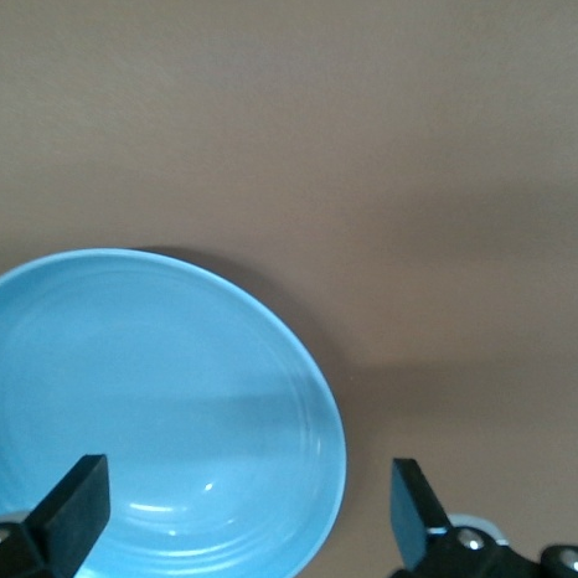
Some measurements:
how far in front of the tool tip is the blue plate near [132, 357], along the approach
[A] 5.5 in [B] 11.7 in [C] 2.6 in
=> [C] 2.6 in
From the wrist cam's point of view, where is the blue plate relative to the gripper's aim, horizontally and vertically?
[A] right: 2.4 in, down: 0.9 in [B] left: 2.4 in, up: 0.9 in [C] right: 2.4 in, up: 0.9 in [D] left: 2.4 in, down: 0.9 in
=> [B] left: 2.4 in, up: 0.9 in
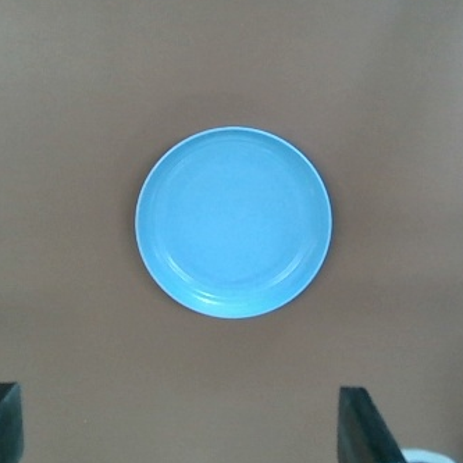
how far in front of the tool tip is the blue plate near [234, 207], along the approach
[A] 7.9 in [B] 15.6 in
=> [B] 15.6 in
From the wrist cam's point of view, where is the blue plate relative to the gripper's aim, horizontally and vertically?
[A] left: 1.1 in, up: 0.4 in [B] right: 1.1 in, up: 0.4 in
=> [B] right: 1.1 in, up: 0.4 in
